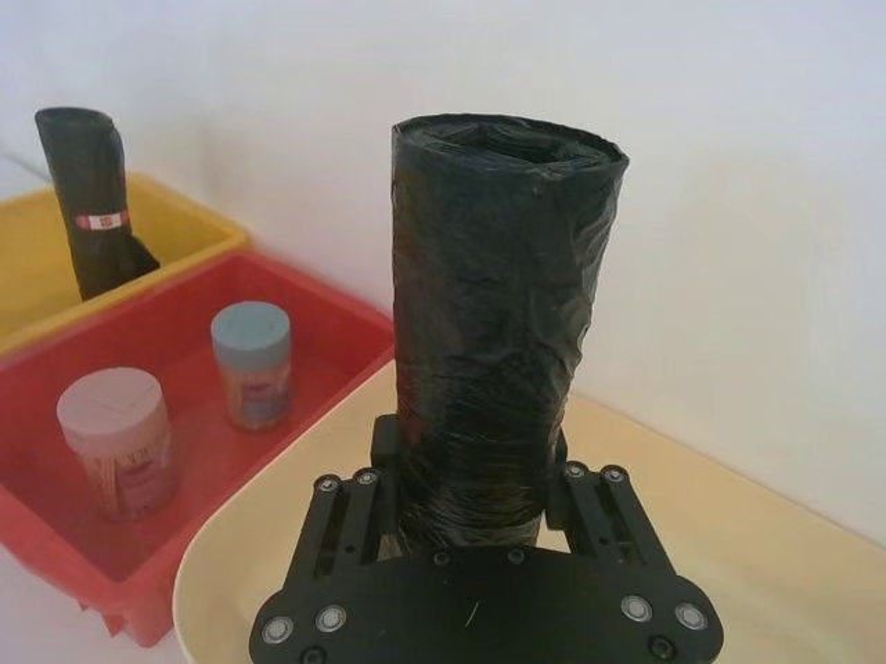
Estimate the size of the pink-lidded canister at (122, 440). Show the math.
True size ~ 8.9 cm
Opposite edges: (98, 371), (148, 513)
Apparent size = sqrt((148 - 98)**2 + (513 - 371)**2) = 151 px
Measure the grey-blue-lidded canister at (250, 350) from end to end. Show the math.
True size ~ 9.0 cm
Opposite edges: (249, 300), (253, 429)
Apparent size = sqrt((253 - 249)**2 + (429 - 300)**2) = 129 px
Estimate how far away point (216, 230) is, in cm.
46.4
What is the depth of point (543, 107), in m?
0.287
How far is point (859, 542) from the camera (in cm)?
29.3
